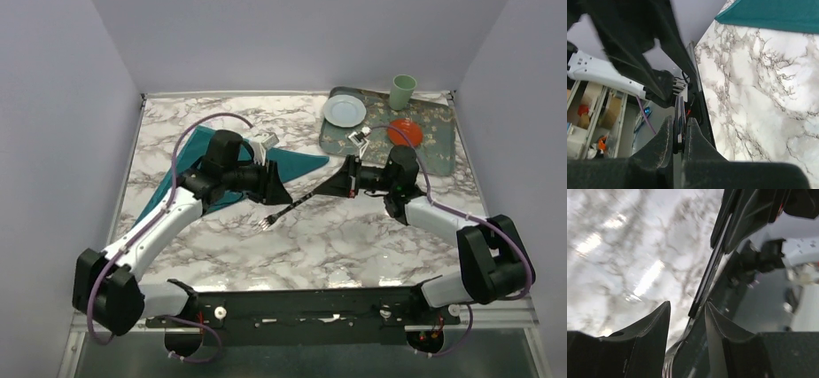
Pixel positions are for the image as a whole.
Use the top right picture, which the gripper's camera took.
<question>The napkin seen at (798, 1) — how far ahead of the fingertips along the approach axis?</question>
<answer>29 centimetres</answer>
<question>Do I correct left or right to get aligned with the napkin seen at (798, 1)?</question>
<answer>right</answer>
